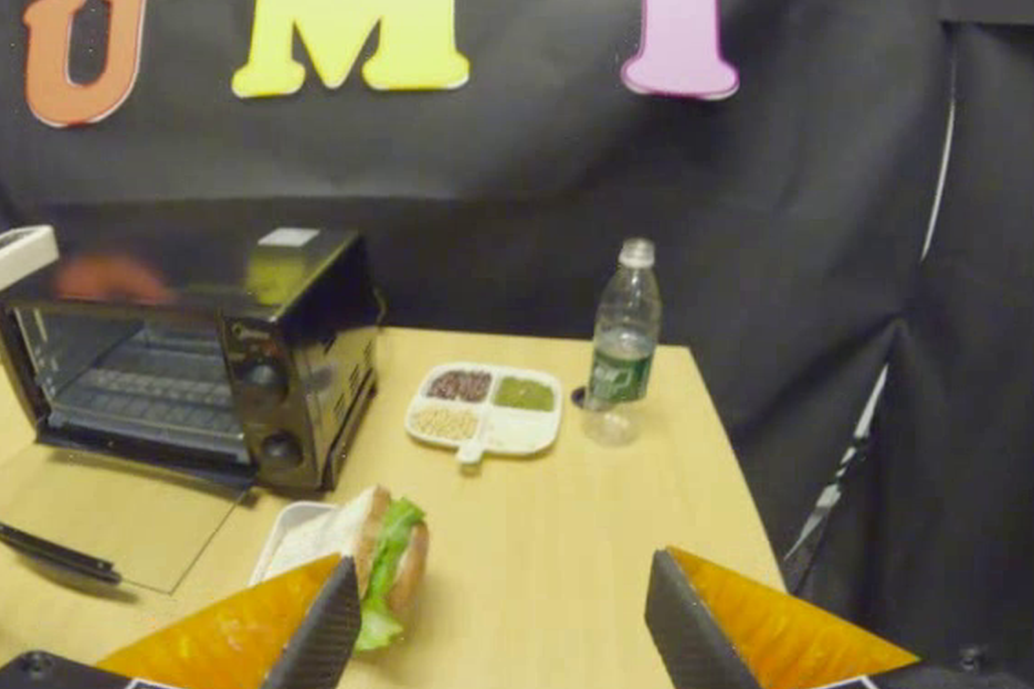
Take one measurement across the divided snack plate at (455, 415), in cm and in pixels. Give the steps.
Actual span ≈ 16.0 cm
Opposite edges: (408, 408), (559, 420)
Apparent span = √((559 − 408)² + (420 − 408)²) = 151 px
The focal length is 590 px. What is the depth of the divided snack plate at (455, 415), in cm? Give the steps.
Depth = focal length × actual span ÷ apparent span = 590 × 16.0 ÷ 151 = 62.5 cm
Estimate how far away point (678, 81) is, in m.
0.660
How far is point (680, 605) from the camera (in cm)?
11.5
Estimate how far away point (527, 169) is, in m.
0.747
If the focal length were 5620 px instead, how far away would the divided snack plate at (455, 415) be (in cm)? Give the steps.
Depth = focal length × actual span ÷ apparent span = 5620 × 16.0 ÷ 151 = 595.5 cm
